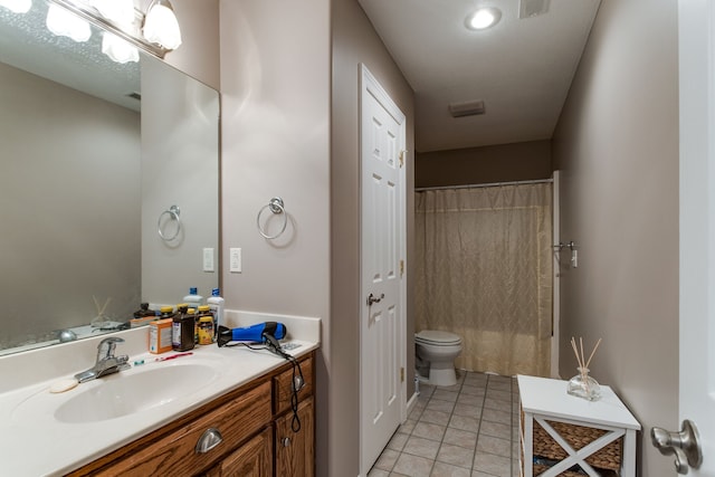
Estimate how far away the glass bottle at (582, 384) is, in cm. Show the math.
Edge pixels: (567, 387), (600, 387)
True size ≈ 13.0 cm
Size in the image = 600 - 567 = 33 px
Focal length ≈ 340 px
Distance from the camera = focal length * true size / size in the image = 340 * 13.0 / 33 = 133.9 cm
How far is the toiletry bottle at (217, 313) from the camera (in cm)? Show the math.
Edge pixels: (215, 287), (216, 340)
True size ≈ 23.8 cm
Size in the image = sqrt((216 - 215)^2 + (340 - 287)^2) = 53 px
Distance from the camera = focal length * true size / size in the image = 340 * 23.8 / 53 = 152.7 cm
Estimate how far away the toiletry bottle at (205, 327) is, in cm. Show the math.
Edge pixels: (205, 305), (205, 345)
True size ≈ 17.0 cm
Size in the image = 345 - 305 = 40 px
Distance from the camera = focal length * true size / size in the image = 340 * 17.0 / 40 = 144.5 cm
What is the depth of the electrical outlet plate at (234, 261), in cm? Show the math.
Edge pixels: (235, 247), (235, 273)
True size ≈ 12.2 cm
Size in the image = 273 - 247 = 26 px
Distance from the camera = focal length * true size / size in the image = 340 * 12.2 / 26 = 159.5 cm
